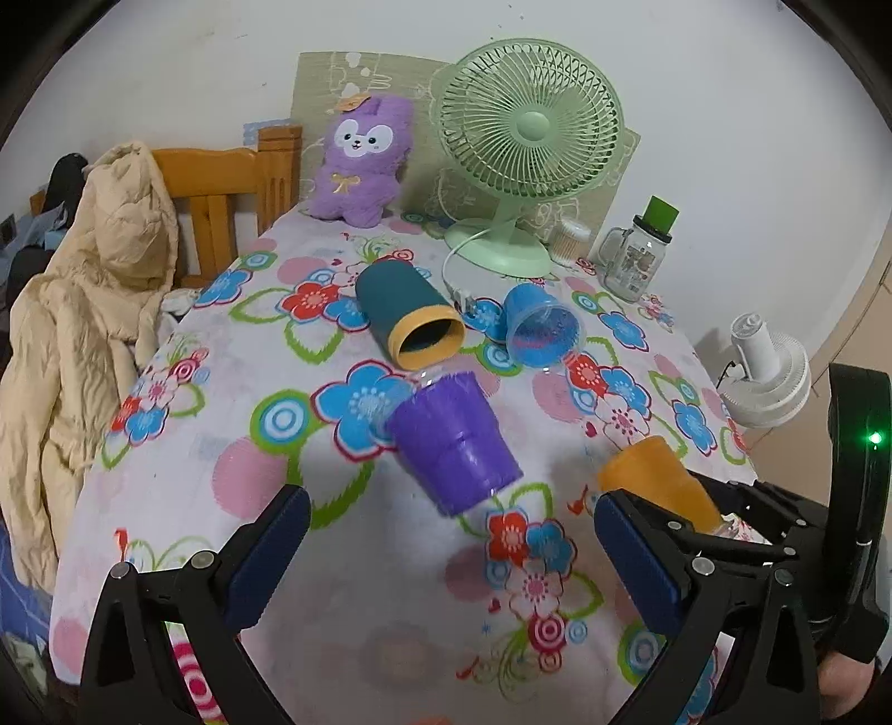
Suppose someone stood far beyond both objects, looking straight back toward the camera. Which would be farther from them, the purple cup located at (444,431) or the blue cup located at (543,328)?

The purple cup

If the purple cup located at (444,431) and the blue cup located at (543,328) swapped places, would the purple cup located at (444,431) look bigger to the camera afterward?

No

